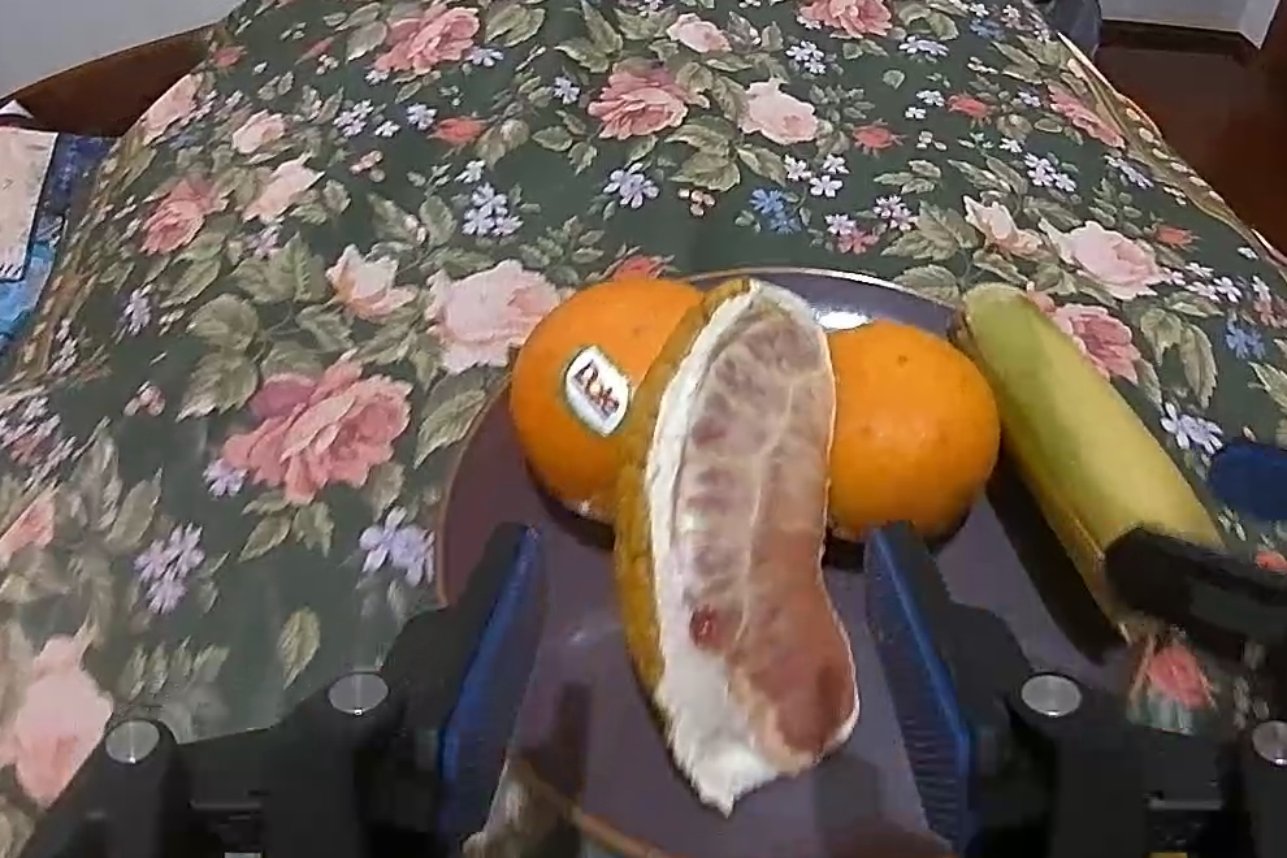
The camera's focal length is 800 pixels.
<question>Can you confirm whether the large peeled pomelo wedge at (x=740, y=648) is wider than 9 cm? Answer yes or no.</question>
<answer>No.</answer>
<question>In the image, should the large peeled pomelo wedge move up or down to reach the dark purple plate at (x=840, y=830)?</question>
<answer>down</answer>
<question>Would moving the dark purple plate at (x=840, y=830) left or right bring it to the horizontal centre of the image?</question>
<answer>left</answer>
